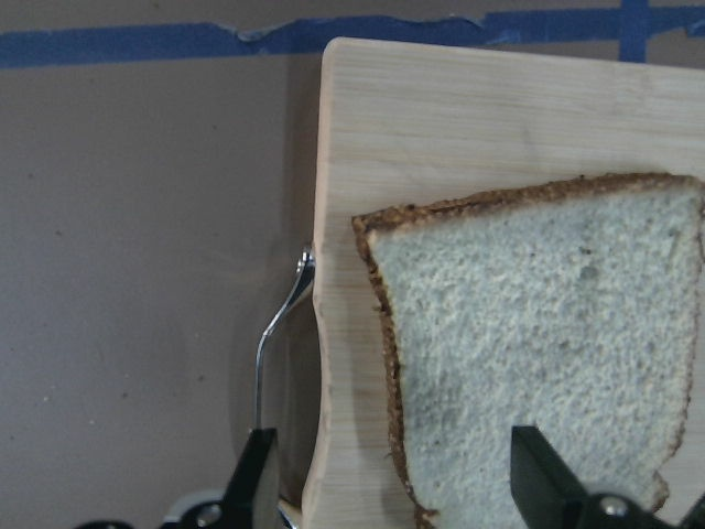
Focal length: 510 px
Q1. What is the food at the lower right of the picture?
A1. A slice of bread

Q2. At what distance from the camera does the cutting board located at [441, 121] appear (mm)? Roughly is fine. Leave out the unit.
A2. 157

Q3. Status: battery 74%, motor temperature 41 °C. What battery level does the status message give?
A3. The battery level is 74%.

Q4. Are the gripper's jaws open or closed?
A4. The gripper's jaws are open, with a wide gap between them.

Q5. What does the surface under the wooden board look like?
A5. It is a plain grey-brown surface with strips of blue tape along one side.

